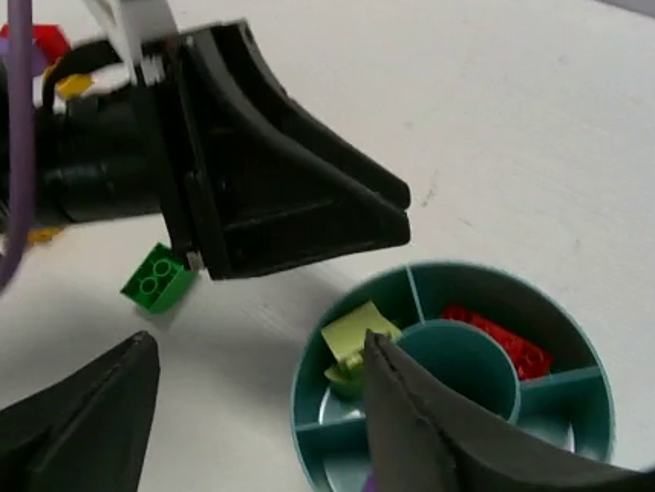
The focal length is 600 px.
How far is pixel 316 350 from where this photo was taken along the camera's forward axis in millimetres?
316

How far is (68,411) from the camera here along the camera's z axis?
0.090 metres

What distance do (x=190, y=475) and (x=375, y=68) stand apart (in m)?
0.354

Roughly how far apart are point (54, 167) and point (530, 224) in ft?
1.025

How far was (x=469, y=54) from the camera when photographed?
1.672 ft

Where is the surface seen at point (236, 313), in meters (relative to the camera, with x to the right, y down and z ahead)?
(-0.066, 0.049, 0.427)

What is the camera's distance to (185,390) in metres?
0.405

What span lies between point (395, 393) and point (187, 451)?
0.315 m

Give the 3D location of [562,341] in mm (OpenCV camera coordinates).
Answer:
(120, 49, 312)

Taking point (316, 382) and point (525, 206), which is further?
point (525, 206)

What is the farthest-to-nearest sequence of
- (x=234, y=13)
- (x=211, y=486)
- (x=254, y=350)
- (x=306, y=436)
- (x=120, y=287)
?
(x=234, y=13), (x=120, y=287), (x=254, y=350), (x=211, y=486), (x=306, y=436)

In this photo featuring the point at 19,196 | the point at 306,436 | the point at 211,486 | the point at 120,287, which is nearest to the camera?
the point at 19,196

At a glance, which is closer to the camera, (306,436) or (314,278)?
(306,436)

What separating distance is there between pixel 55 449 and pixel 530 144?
17.17 inches

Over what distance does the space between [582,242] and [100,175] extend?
0.316 meters

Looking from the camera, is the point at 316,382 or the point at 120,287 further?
the point at 120,287

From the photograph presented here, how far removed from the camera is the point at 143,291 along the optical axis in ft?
1.384

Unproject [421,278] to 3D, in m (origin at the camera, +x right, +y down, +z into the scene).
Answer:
(0.050, 0.018, 0.326)

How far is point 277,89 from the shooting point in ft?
0.932

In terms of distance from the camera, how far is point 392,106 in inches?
19.52

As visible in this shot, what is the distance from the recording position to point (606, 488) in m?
0.043

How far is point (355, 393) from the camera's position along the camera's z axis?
320mm

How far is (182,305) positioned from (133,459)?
0.320 meters
